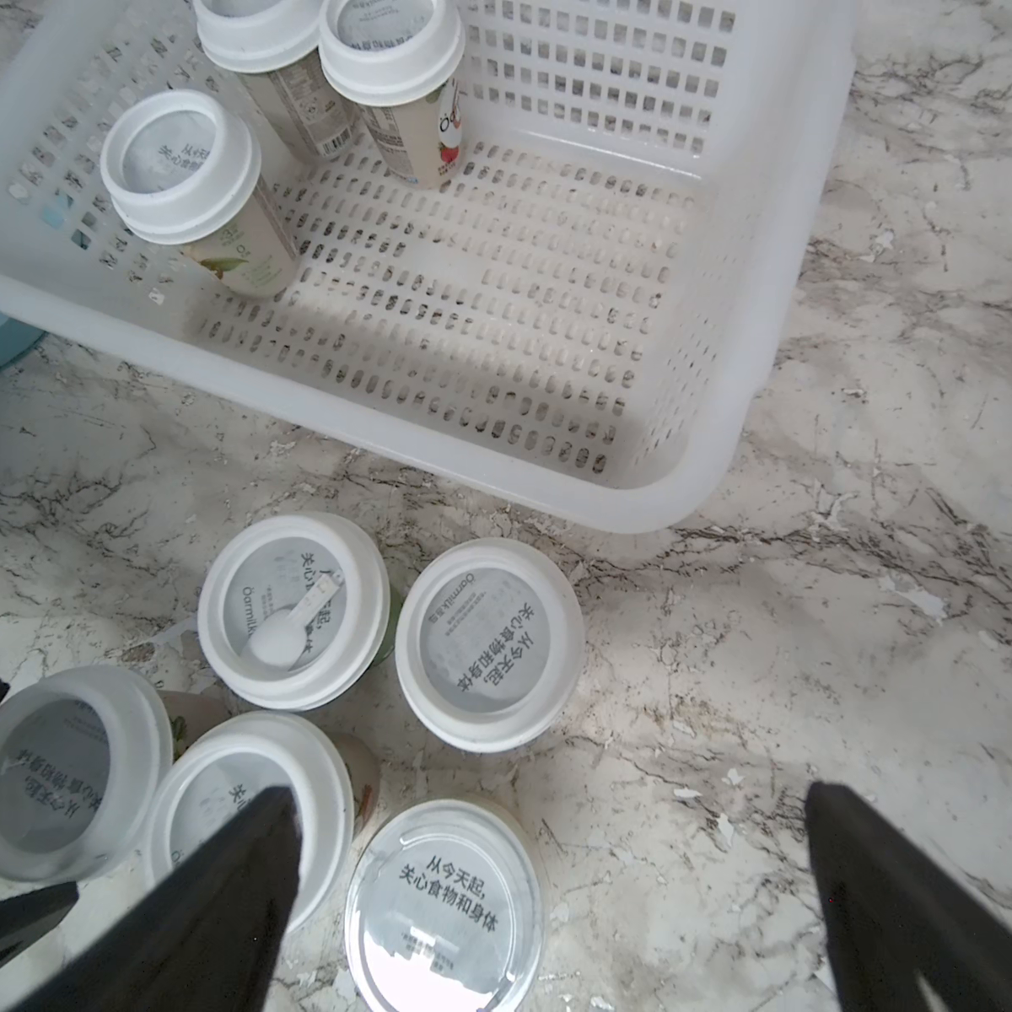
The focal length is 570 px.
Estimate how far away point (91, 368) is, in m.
0.336
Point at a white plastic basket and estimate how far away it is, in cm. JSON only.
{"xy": [526, 328], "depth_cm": 31.7}
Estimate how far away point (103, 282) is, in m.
0.279
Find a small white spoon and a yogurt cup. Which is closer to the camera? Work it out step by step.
Small white spoon: pixel (278, 641), depth ≈ 21.3 cm
Yogurt cup: pixel (189, 191), depth ≈ 25.0 cm
Compare the depths: 21.3 < 25.0
Closer: small white spoon
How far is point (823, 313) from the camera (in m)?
0.310
